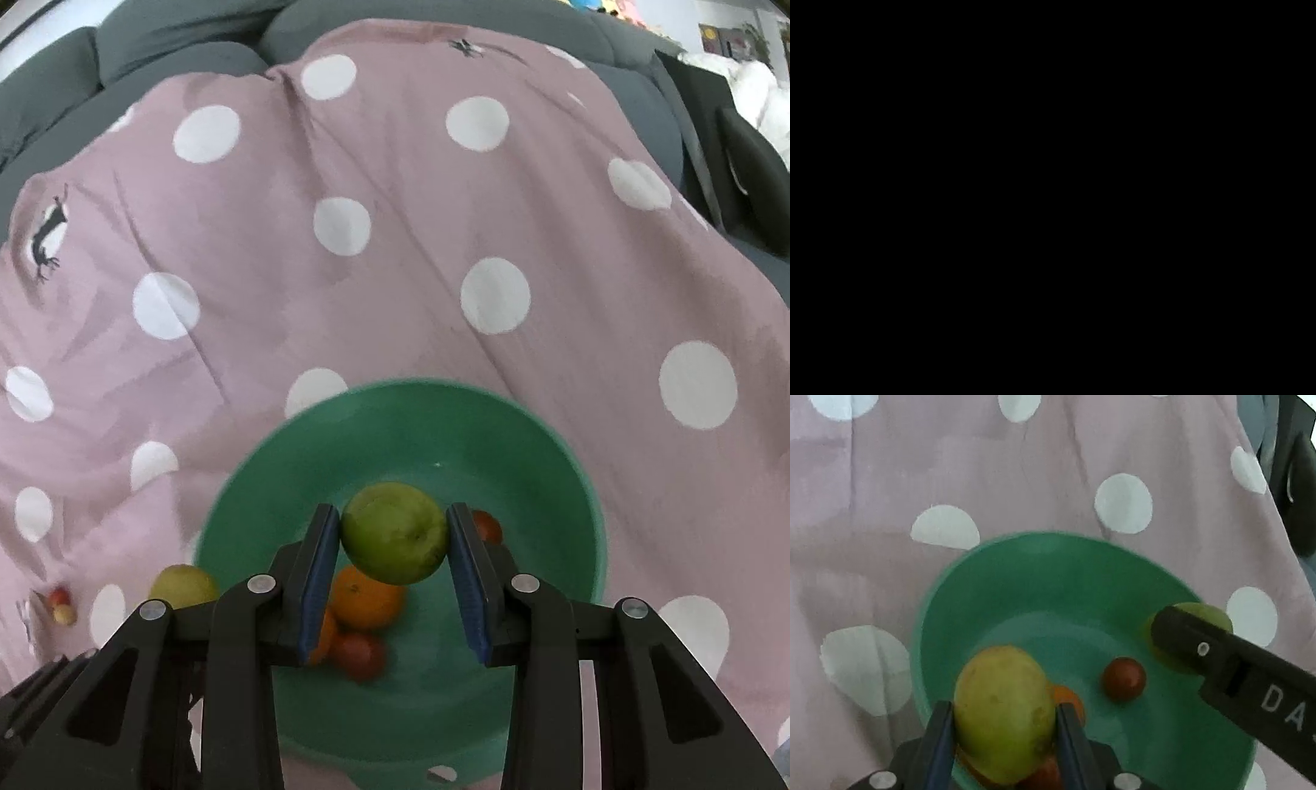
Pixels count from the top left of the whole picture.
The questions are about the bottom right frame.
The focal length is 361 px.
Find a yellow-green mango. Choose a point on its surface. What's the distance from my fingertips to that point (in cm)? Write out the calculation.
Where the fingertips would meet: at (1007, 717), depth ≈ 13.1 cm
Yellow-green mango: at (1003, 709), depth ≈ 10.5 cm
Forward = object depth − fingertip depth = 10.5 − 13.1 = -2.6 cm
Right of the fingertips ≈ -0.1 cm
Down from the fingertips ≈ -0.9 cm
Distance = √(forward² + right² + down²) = √((-2.6)² + (-0.1)² + (-0.9)²) = 2.8 cm
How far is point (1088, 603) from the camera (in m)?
0.276
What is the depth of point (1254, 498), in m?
0.340
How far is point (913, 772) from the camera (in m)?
0.081
